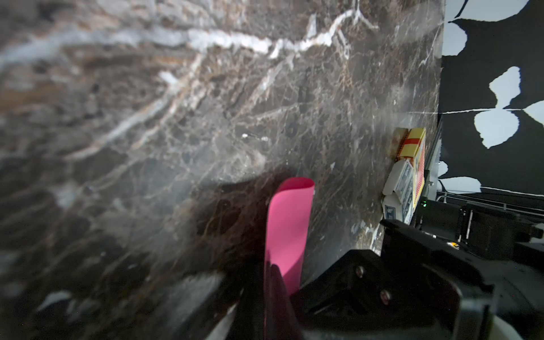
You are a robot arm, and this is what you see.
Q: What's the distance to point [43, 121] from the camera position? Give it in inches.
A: 1.7 in.
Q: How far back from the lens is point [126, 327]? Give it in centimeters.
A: 6.1 cm.
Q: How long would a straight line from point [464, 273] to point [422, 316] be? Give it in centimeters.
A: 2.7 cm.
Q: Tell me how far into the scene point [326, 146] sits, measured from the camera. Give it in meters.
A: 0.131 m.
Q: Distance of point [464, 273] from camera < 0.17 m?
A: Yep.
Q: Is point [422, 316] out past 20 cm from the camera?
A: Nope.
